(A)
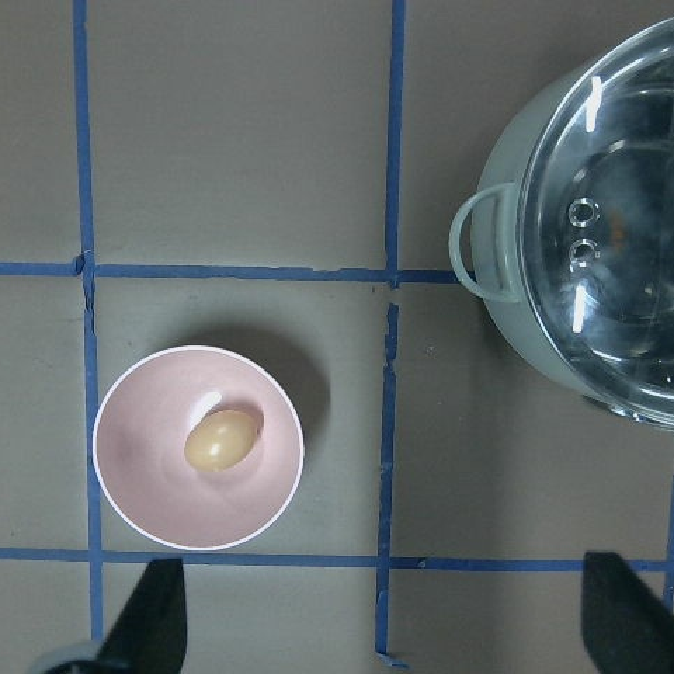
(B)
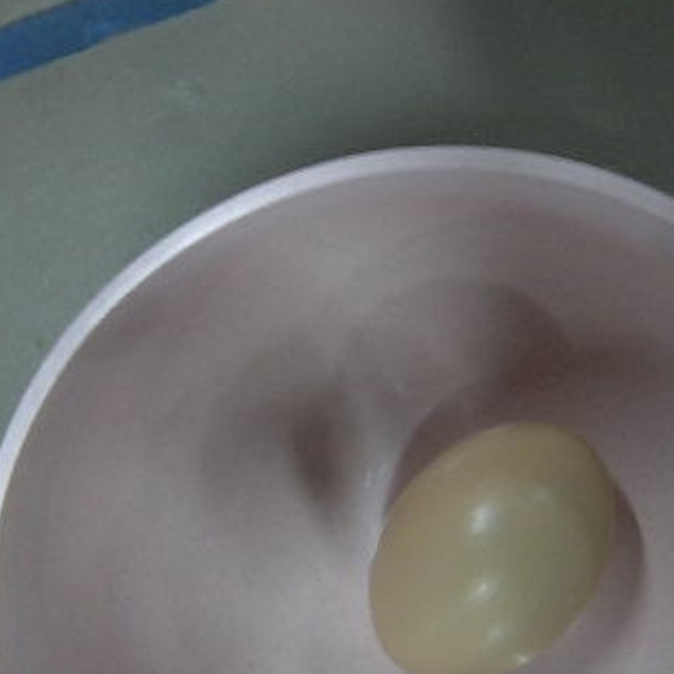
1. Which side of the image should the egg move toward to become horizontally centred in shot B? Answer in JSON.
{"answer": "left"}
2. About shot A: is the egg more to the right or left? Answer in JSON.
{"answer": "left"}
